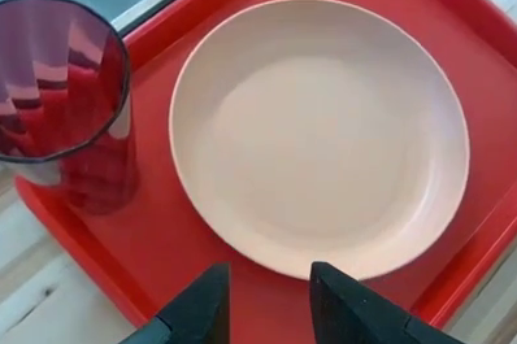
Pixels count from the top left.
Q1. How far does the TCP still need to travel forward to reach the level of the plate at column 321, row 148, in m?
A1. Close to 0.272m.

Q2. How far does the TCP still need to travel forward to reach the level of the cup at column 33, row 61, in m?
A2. Close to 0.155m.

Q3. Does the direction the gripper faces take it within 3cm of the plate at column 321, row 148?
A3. No.

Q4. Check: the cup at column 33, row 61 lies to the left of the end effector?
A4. Yes.

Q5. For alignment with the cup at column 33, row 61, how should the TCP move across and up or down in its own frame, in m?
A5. Go 0.127m to the left and 0.054m up.

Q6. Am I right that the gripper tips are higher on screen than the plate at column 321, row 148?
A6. No.

